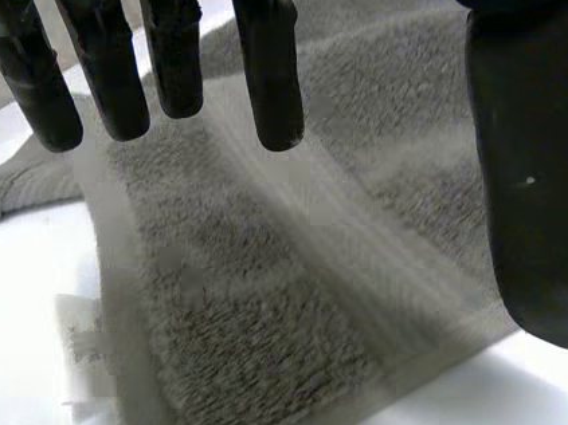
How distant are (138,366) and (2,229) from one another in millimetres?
172

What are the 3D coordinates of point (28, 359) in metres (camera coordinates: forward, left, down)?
(0.195, 0.098, 0.057)

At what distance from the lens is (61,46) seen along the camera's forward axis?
622 millimetres

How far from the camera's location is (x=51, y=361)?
189 millimetres

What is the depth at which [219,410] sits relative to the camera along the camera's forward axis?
149 mm

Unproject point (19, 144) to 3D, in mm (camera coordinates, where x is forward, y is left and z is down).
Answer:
(441, 223, -58)

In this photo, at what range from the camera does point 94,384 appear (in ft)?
0.57

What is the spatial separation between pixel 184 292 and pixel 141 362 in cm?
3.0

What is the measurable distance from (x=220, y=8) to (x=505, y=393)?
55.0cm

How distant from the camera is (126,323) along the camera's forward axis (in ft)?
0.62

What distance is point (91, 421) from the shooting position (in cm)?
16.1

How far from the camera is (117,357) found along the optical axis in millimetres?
179

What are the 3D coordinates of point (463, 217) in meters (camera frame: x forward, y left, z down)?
(0.161, -0.054, 0.002)

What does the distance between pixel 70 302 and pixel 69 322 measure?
0.01 m

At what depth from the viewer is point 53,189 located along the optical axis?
29.8cm

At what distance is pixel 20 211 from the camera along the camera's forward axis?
0.30m
